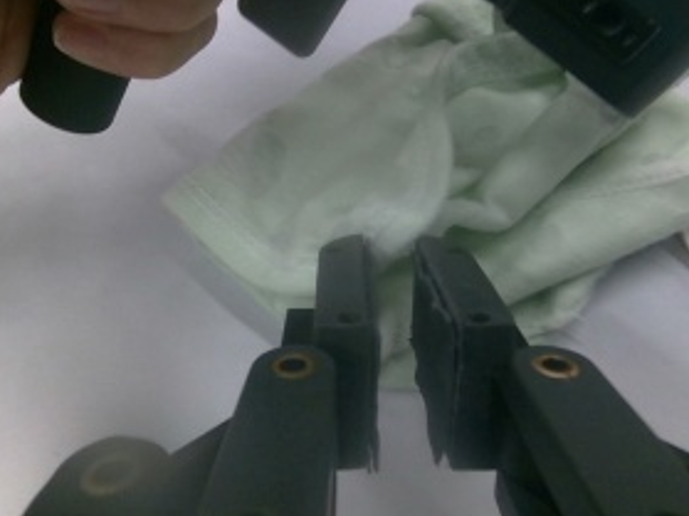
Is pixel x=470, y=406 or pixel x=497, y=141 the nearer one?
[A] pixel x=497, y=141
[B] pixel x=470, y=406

[B]

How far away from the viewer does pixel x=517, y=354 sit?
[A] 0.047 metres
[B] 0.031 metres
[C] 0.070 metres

[C]

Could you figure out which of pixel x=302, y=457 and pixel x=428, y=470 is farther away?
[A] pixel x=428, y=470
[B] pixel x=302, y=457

[A]

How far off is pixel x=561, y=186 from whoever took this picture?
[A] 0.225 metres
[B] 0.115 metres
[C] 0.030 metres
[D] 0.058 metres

[B]

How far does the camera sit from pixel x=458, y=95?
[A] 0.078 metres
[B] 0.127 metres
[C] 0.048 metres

[B]

